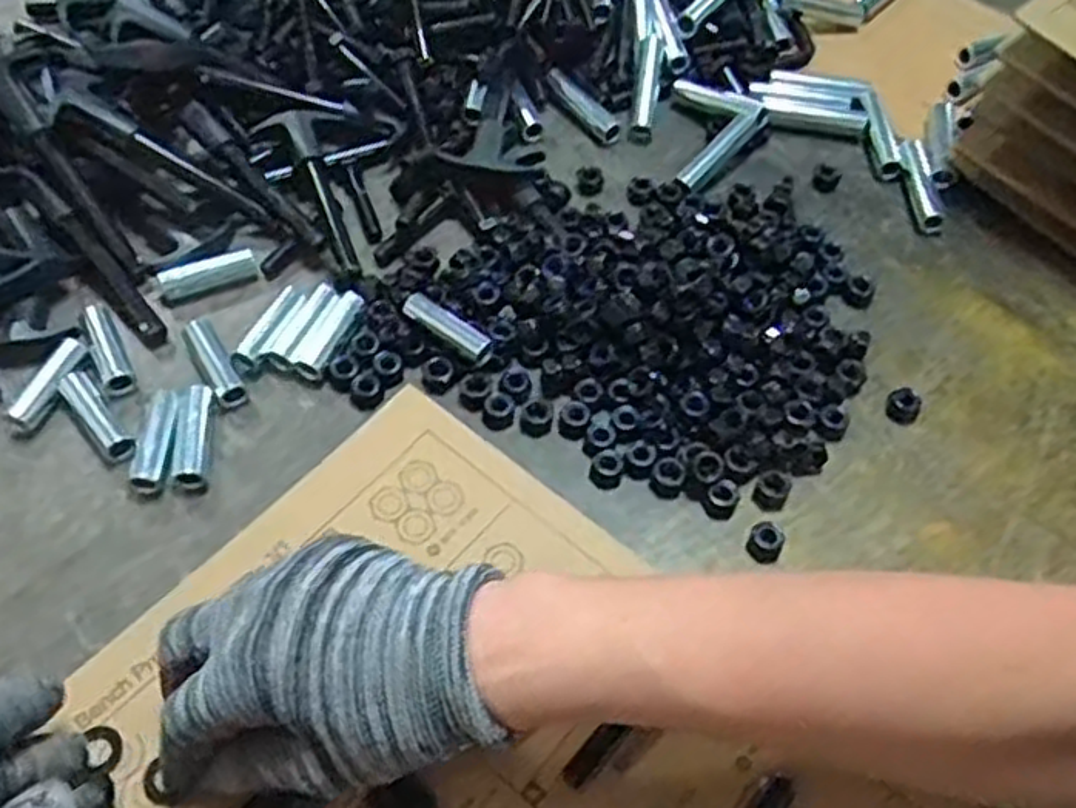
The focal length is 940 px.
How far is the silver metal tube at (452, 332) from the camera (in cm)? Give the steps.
Edges: (406, 299), (490, 356)
Physical size ≈ 5.1 cm
Size in pixels = √((490 − 406)² + (356 − 299)²) = 102 px
Depth = focal length × physical size ÷ size in pixels = 940 × 5.1 ÷ 102 = 47.0 cm
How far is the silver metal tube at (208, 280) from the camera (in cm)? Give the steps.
Edges: (158, 291), (258, 260)
Physical size ≈ 5.6 cm
Size in pixels = √((258 − 158)² + (291 − 260)²) = 105 px
Depth = focal length × physical size ÷ size in pixels = 940 × 5.6 ÷ 105 = 50.1 cm
